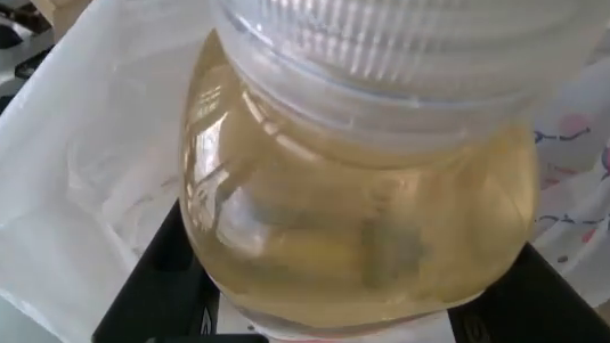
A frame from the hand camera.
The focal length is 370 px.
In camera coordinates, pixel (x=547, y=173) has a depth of 8.9in.
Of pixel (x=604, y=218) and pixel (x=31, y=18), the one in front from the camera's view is pixel (x=604, y=218).
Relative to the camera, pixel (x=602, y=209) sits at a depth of 7.6in.
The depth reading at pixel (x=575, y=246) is 7.3in.
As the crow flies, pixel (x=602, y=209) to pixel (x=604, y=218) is 0.3in.
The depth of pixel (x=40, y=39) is 55.2in.
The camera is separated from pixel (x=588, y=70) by 9.4in.
